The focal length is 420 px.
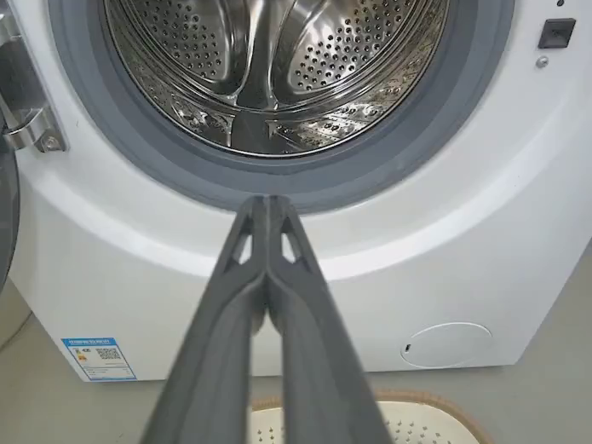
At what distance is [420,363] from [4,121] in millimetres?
556

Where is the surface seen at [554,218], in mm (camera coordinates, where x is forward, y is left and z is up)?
(408, -246, 3)

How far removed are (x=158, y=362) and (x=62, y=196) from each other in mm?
283

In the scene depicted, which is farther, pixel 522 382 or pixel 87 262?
pixel 522 382

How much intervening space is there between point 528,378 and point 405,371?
0.172m

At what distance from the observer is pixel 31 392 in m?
0.616

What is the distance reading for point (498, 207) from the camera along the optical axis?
395mm

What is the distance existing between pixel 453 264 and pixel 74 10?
41.3 centimetres

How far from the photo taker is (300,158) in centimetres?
46.4

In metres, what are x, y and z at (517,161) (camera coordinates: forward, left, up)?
(0.380, -0.199, 0.055)

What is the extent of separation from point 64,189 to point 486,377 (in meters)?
0.600

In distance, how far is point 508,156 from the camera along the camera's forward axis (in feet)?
1.249

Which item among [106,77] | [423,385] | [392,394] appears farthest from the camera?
[423,385]

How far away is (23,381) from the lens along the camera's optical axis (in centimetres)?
63.0

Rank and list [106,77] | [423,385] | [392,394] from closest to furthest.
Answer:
1. [106,77]
2. [392,394]
3. [423,385]

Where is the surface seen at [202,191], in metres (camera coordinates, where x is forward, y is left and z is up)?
(0.394, 0.091, 0.029)

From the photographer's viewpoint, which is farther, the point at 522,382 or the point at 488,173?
the point at 522,382

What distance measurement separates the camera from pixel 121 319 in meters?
0.491

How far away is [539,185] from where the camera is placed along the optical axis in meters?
0.379

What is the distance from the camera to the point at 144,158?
364mm

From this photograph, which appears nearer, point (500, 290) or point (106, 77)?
point (106, 77)

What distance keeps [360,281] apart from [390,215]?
8.3cm

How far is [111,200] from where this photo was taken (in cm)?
39.6
